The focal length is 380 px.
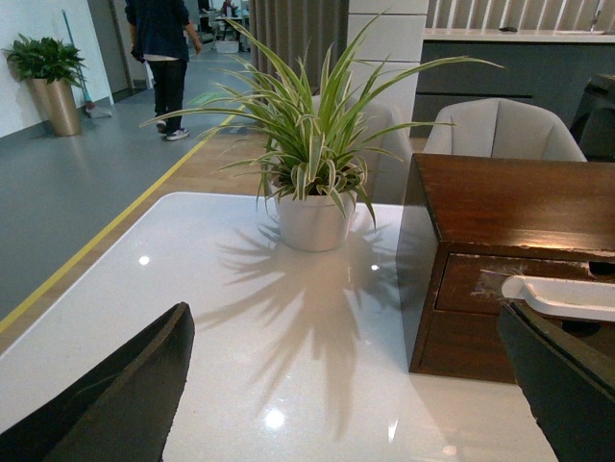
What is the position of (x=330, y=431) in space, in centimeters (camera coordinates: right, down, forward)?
(2.6, 22.2, 43.5)

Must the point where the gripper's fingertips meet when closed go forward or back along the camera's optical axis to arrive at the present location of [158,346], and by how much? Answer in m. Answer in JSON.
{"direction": "back", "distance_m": 0.020}

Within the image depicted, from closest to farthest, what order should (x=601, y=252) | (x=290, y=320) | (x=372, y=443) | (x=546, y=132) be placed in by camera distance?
(x=601, y=252)
(x=372, y=443)
(x=290, y=320)
(x=546, y=132)

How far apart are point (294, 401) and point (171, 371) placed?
16.36 inches

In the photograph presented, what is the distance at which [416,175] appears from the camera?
0.562 m

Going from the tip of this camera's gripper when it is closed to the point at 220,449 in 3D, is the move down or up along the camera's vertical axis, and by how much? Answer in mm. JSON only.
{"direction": "down", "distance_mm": 210}

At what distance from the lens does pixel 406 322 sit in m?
0.533

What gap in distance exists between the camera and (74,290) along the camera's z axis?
647 mm

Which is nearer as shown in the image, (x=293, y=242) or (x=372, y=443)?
(x=372, y=443)

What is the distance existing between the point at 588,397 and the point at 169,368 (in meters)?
0.086

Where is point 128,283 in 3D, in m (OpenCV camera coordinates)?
(-0.310, 0.082, 0.663)

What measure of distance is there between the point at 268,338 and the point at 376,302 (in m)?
0.185

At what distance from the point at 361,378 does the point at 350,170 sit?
0.338 meters

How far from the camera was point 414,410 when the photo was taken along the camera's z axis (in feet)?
1.498

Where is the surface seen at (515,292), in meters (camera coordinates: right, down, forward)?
(0.219, 0.058, 0.399)

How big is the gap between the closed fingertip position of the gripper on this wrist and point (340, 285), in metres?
0.563

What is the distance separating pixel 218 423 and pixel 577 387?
439 millimetres

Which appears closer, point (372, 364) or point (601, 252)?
point (601, 252)

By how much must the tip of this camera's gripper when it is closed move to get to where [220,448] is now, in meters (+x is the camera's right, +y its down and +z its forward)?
(-0.103, 0.209, 0.314)

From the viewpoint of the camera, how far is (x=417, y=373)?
50.0 centimetres

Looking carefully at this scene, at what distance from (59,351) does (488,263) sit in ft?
1.865

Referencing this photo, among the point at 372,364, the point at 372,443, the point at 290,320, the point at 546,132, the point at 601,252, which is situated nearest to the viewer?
the point at 601,252

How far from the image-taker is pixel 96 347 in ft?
1.769

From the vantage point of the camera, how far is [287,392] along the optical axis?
0.478 meters

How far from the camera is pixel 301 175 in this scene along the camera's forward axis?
0.584 m

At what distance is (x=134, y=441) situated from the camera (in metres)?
0.074

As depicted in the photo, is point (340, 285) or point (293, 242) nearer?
point (340, 285)
